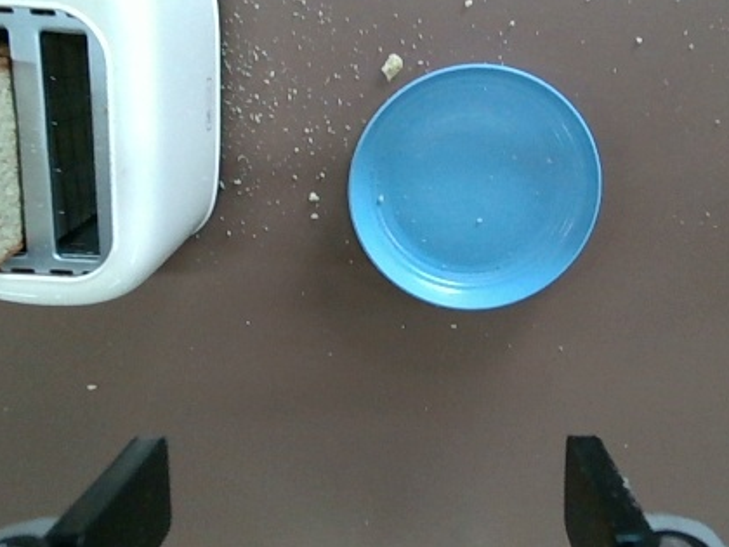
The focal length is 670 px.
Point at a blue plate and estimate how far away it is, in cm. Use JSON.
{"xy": [472, 179], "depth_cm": 54.1}
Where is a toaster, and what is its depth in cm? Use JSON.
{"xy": [99, 2], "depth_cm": 34.6}
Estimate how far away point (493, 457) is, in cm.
61.6
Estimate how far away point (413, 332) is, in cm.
58.0
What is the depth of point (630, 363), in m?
0.596
